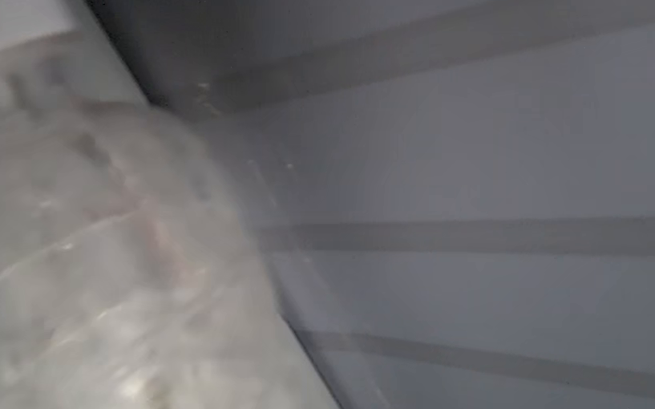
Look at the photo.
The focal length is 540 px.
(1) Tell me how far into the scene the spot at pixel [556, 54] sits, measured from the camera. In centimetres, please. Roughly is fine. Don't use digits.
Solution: Twelve centimetres.
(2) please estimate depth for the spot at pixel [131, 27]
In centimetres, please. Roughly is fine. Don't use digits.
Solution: Fifteen centimetres.
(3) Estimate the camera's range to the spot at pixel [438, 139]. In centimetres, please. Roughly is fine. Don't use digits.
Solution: Fourteen centimetres.
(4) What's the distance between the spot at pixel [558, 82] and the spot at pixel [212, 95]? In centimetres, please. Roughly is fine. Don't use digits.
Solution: Nine centimetres.
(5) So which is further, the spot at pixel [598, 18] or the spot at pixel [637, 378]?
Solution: The spot at pixel [637, 378].
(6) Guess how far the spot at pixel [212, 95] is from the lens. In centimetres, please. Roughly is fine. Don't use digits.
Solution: Sixteen centimetres.
